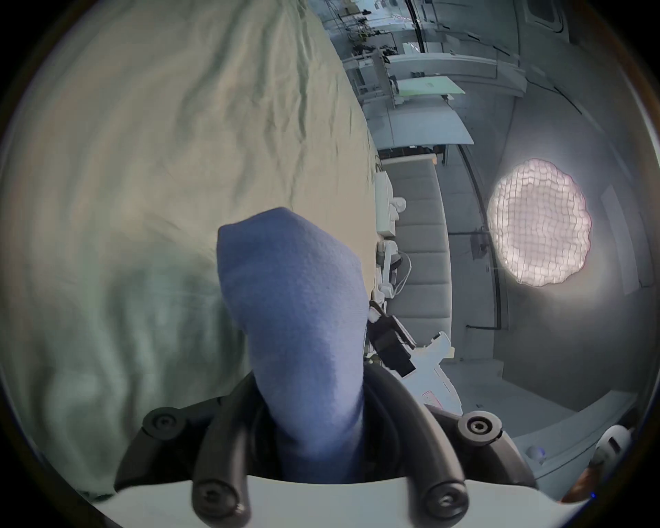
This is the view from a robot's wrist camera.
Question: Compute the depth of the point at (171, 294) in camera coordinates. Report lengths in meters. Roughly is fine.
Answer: Somewhere near 0.1 m.

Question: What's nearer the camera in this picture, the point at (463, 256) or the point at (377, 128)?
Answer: The point at (377, 128) is closer to the camera.

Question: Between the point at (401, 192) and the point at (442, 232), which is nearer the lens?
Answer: That would be the point at (442, 232).

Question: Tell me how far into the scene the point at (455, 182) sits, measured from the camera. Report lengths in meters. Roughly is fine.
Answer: Around 5.4 m.

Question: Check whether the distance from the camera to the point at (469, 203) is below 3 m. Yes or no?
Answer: No

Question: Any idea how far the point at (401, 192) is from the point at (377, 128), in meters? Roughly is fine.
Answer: Roughly 2.5 m in a straight line.

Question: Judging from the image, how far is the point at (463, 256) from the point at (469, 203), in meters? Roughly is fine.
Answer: Looks like 1.7 m.

